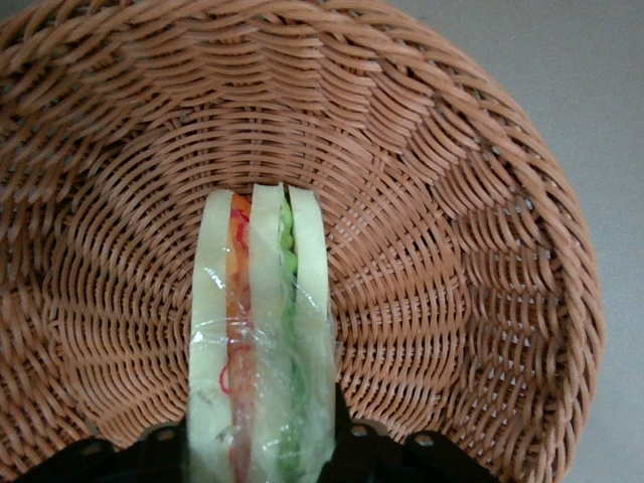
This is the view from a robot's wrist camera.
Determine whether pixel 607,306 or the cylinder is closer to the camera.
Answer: I'd need a view that shows the cylinder, and this one doesn't.
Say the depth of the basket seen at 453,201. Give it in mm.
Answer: 173 millimeters
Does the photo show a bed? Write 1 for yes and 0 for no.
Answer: 0
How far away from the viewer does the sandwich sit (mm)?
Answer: 138 millimeters
